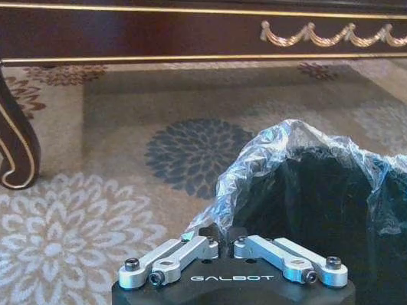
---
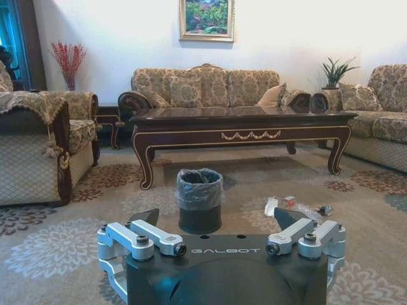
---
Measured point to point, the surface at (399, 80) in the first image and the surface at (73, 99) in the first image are 149.9 centimeters apart.
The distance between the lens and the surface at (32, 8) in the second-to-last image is 50.9 centimeters.
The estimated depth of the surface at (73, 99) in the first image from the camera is 106.1 centimeters.
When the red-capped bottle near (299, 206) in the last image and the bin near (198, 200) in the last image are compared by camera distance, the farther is the red-capped bottle.
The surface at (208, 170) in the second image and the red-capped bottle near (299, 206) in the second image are 61.7 centimeters apart.
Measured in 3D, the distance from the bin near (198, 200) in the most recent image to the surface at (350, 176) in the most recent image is 148.4 centimeters.
